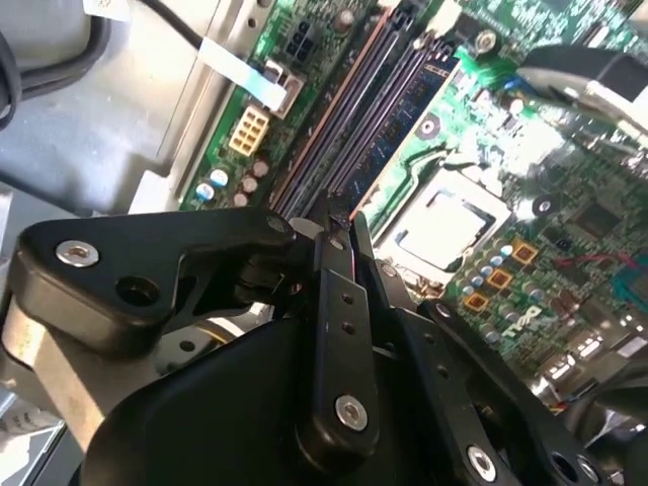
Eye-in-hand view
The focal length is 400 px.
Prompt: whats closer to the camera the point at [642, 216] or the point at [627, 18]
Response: point at [627, 18]

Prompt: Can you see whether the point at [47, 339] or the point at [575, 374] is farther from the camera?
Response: point at [575, 374]

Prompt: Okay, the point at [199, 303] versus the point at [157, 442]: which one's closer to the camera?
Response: point at [157, 442]

